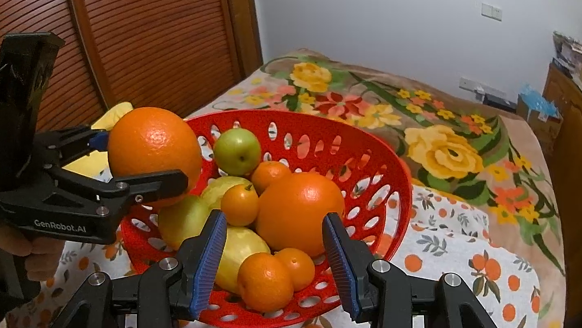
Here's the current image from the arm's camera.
A tray lid slides in from the camera's right side. Which is hidden first: the small orange located at <297, 261> or the yellow-green fruit located at <182, 220>?
1: the small orange
2: the yellow-green fruit
1
A person faces the camera. To push the small orange located at <297, 261> toward the yellow-green fruit located at <182, 220>, which way should they slide it, their right or left?
1: right
2: left
1
Which of the yellow-green fruit located at <182, 220> or the green apple located at <236, 151> has the larger y coordinate if y increases downward in the image?
1: the yellow-green fruit
2: the green apple
1
